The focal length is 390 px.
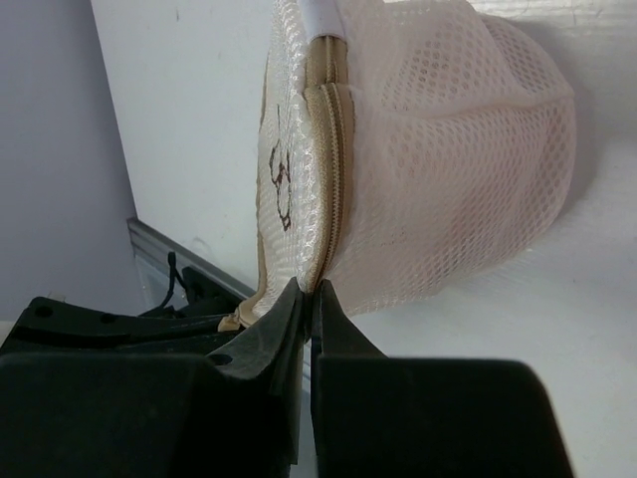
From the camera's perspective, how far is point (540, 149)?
0.622ft

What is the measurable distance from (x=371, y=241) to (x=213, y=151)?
1.175 feet

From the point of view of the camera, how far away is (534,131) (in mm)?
183

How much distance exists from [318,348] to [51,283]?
723mm

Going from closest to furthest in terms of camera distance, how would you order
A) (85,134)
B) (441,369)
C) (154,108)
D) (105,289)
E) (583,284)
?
(441,369)
(583,284)
(154,108)
(85,134)
(105,289)

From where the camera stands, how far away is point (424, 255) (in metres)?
0.17

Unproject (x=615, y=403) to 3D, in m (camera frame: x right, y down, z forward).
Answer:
(0.186, 0.107, 0.249)

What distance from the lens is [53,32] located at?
0.55 metres

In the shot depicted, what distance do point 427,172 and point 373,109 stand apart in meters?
0.03

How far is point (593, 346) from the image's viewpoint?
0.24 m

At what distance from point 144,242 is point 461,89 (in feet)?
2.11

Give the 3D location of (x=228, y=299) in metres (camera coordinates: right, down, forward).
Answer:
(-0.132, 0.083, 0.524)

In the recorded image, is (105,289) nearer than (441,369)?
No

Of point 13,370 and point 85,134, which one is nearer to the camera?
point 13,370

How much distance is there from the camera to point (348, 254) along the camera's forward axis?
0.14m

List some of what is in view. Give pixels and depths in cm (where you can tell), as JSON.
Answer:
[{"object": "zip", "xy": [326, 149], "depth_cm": 11.9}, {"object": "mesh", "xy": [448, 168]}]

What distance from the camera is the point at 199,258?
0.57m

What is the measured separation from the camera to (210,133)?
446 millimetres
